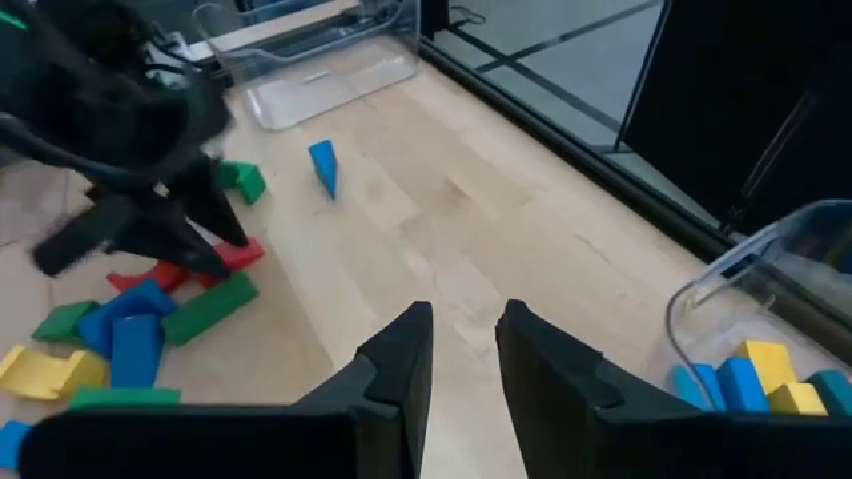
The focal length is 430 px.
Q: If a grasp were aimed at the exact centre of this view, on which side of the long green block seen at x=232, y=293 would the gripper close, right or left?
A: right
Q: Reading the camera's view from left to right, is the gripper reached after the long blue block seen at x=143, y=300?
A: yes
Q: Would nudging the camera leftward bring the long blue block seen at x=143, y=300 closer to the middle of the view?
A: yes
